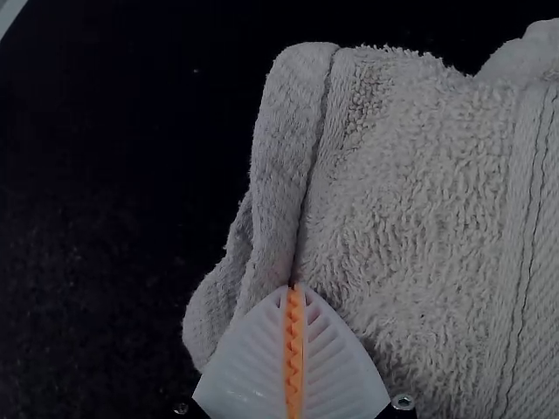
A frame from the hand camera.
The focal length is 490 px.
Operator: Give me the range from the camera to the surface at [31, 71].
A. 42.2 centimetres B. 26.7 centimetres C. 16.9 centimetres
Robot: B
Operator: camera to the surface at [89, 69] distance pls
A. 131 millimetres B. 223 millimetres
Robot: B
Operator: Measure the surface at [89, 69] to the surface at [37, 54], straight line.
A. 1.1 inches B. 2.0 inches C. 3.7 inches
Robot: C
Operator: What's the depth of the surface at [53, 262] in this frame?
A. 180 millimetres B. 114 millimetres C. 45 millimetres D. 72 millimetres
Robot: A
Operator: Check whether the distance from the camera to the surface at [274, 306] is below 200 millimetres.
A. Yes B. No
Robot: A
